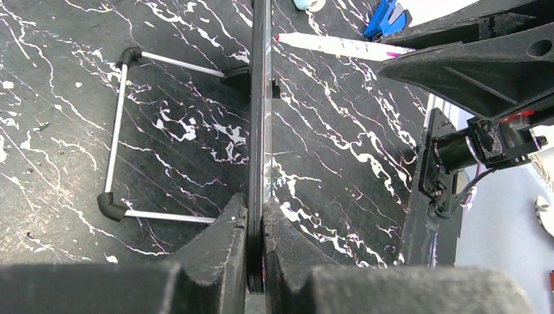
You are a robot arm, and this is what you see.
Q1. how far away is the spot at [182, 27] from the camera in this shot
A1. Somewhere near 36.5 cm.

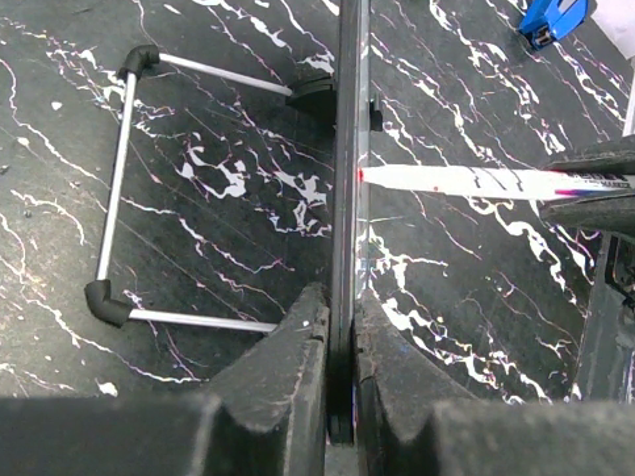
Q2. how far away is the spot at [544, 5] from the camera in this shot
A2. Somewhere near 56.9 cm.

